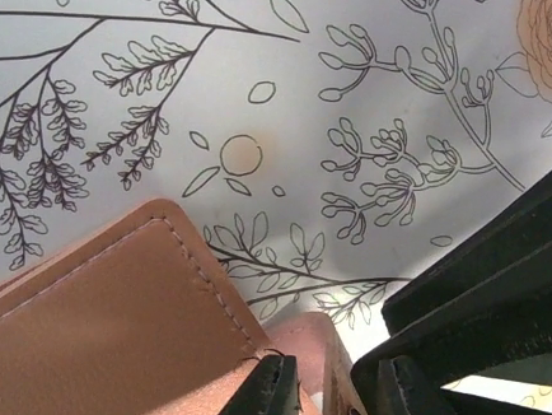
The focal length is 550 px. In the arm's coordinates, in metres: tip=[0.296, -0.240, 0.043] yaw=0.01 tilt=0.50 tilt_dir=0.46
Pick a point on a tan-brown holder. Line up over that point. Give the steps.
Tan-brown holder: pixel (56, 392)
Going straight down, the gripper lands at: (272, 306)
Offset right in the picture ≈ -0.045 m
Offset up in the picture ≈ 0.001 m
Picture right, in the arm's axes = (cos(yaw), sin(yaw)) = (cos(0.01), sin(0.01)) = (1.000, 0.010)
Picture up, in the arm's axes = (-sin(yaw), cos(yaw)) = (-0.010, 1.000)
Move = offset right · picture right + offset up · picture up = -0.045 · (1.000, 0.010) + 0.001 · (-0.010, 1.000) = (-0.045, 0.001) m
New position = tip + move = (0.296, -0.240) + (-0.045, 0.001) = (0.251, -0.239) m
Distance to move = √((-0.045)² + 0.001²) = 0.045 m
Lined up already (within 0.02 m)? 0.045 ≥ 0.02, so no
